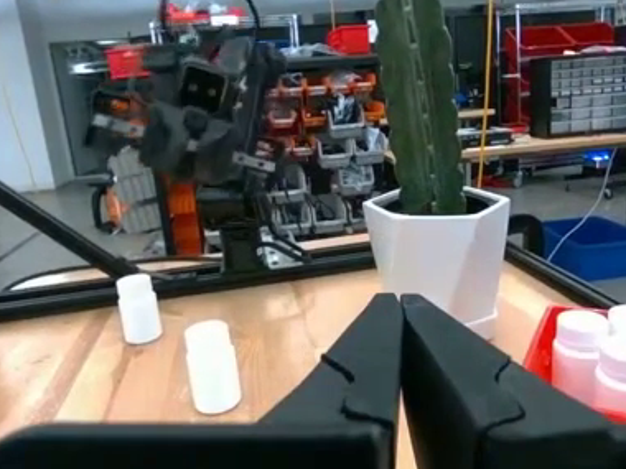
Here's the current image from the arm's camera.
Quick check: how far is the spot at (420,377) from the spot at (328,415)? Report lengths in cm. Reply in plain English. The distance is about 2.8 cm.
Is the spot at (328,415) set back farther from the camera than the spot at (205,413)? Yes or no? No
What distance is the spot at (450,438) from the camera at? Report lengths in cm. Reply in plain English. I'd say 7.0 cm.
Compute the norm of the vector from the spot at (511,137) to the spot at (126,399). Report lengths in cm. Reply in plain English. Close to 248.3 cm.
